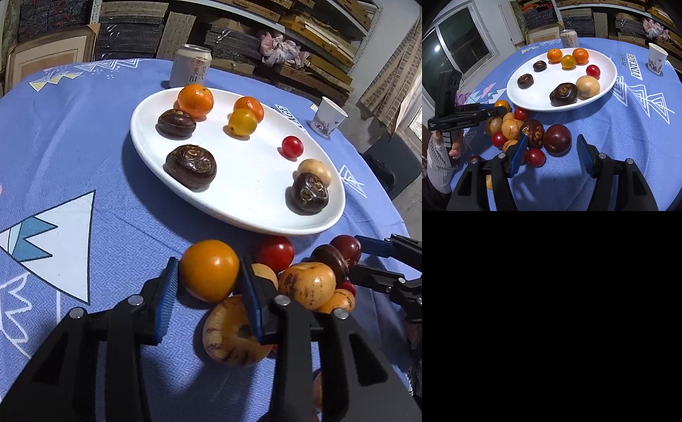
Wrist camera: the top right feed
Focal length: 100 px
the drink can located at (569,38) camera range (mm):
290
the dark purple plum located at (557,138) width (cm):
3.7
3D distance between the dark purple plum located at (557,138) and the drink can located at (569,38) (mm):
345
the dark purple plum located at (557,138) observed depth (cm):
11.7
